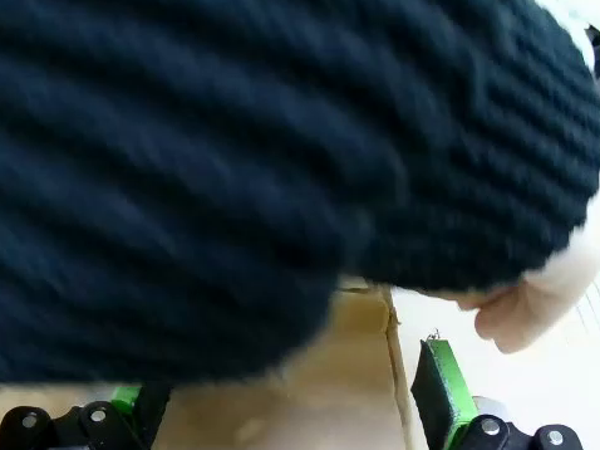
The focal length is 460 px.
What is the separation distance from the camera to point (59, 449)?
3.43 inches

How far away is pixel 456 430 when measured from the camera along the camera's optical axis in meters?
0.11

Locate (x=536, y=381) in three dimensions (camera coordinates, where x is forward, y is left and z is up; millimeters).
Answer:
(339, -205, -132)

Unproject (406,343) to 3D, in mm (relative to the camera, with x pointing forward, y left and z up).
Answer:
(296, -72, -80)

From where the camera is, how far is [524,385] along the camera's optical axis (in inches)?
12.70

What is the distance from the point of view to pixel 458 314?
319 mm

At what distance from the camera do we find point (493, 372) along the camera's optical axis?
295 mm

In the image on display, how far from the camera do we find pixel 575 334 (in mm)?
492

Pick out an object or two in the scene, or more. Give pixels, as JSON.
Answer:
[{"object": "black sleeve", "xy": [180, 127]}]

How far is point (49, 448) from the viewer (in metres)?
0.09

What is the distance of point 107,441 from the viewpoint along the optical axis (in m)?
0.09
